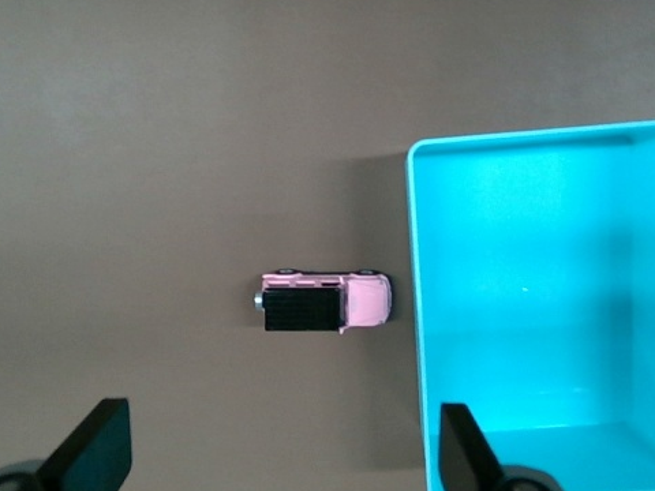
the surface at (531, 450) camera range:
528 mm.
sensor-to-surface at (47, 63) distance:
510 mm.
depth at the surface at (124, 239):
539 mm.
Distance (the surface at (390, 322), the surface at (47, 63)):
432 mm.
